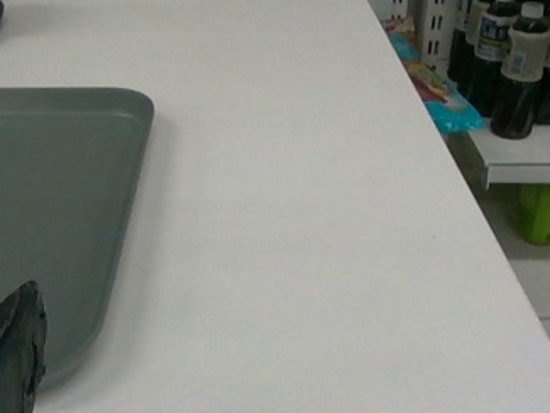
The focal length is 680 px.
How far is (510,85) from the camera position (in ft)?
3.403

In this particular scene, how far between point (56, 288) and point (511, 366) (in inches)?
8.22

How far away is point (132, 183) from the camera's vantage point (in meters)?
0.376

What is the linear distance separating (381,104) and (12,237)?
27.6cm

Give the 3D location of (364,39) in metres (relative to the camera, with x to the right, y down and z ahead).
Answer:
(0.080, -0.151, 0.602)

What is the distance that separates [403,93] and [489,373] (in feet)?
0.883

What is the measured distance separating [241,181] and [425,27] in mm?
952

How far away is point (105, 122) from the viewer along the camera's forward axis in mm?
458

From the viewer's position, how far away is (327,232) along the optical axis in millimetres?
371

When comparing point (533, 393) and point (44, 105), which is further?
point (44, 105)

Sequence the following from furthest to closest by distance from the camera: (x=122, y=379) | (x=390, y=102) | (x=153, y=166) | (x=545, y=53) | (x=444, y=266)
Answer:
(x=545, y=53)
(x=390, y=102)
(x=153, y=166)
(x=444, y=266)
(x=122, y=379)

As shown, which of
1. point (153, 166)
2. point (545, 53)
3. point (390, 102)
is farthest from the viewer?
point (545, 53)

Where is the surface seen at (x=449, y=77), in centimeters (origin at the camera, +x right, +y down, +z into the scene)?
(32.8, -24.6, 127.1)

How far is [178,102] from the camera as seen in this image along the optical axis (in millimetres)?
496

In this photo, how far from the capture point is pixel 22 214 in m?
0.374

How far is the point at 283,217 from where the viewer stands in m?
0.382

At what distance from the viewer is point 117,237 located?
0.335 metres

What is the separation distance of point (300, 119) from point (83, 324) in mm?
229

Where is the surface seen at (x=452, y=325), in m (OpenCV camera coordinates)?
(0.081, 0.054, 0.317)

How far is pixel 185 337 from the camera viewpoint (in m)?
0.305

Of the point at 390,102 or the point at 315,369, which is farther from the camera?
the point at 390,102

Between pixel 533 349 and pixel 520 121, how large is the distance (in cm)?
83.0

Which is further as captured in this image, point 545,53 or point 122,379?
point 545,53
